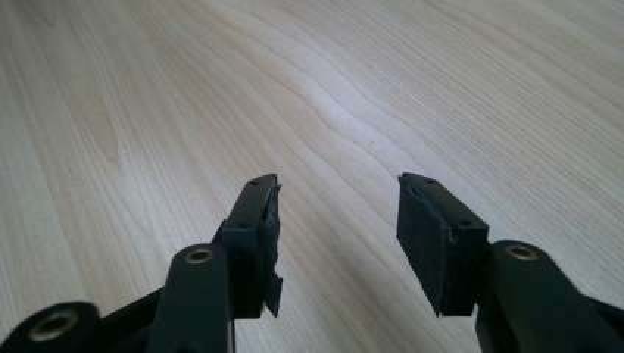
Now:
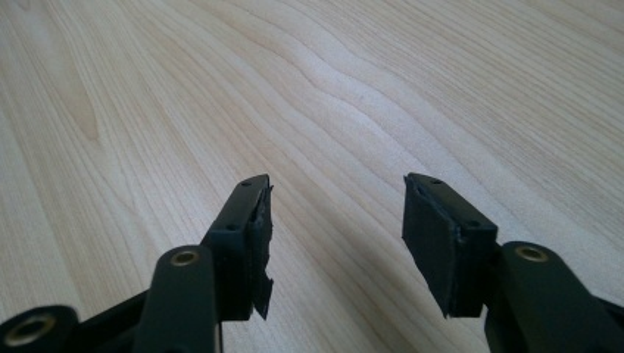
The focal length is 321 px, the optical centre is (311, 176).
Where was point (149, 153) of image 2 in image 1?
[167, 179]
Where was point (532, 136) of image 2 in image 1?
[526, 191]
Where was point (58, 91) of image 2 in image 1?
[80, 111]
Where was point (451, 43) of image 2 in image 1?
[456, 96]
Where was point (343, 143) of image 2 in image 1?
[353, 184]
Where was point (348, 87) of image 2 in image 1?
[359, 130]
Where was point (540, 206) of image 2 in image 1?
hidden
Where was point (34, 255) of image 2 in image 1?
[51, 271]
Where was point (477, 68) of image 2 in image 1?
[479, 122]
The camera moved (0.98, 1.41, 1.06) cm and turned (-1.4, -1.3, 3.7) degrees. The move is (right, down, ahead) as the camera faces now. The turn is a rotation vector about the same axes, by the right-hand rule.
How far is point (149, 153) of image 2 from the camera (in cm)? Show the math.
Match in image 1: (167, 179)
Lens distortion: small
Corrected for the turn = (167, 179) rotated by (1.4, 1.3, -3.7) degrees = (176, 180)
Parallax in x = 176 - 149 = 27 px
Pixels from centre = 176 - 311 = -135 px
Depth = (focal length * move right - pixels from centre * move ahead) / parallax = (321 * 0.98 - (-135) * 1.06) / 27 = (314.58 - (-143.1)) / 27 = 457.68 / 27 = 17.0 cm
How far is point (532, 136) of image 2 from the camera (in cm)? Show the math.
Match in image 1: (526, 191)
Lens distortion: small
Corrected for the turn = (526, 191) rotated by (1.4, 1.3, -3.7) degrees = (537, 169)
Parallax in y = 169 - 136 = 33 px
Pixels from centre = 169 - 176 = -7 px
Depth = (focal length * move down - pixels from centre * move ahead) / parallax = (321 * 1.41 - (-7) * 1.06) / 33 = (452.61 - (-7.42)) / 33 = 460.03 / 33 = 13.9 cm
